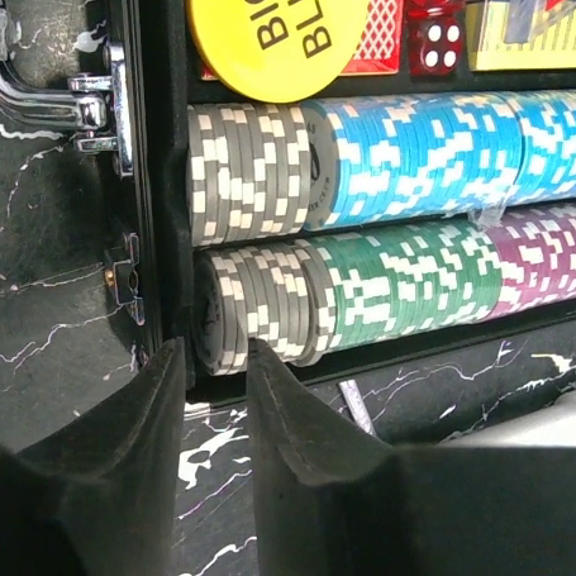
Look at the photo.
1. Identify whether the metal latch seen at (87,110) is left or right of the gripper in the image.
Easy: left.
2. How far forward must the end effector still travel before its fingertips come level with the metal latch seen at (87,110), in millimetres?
Still 41 mm.
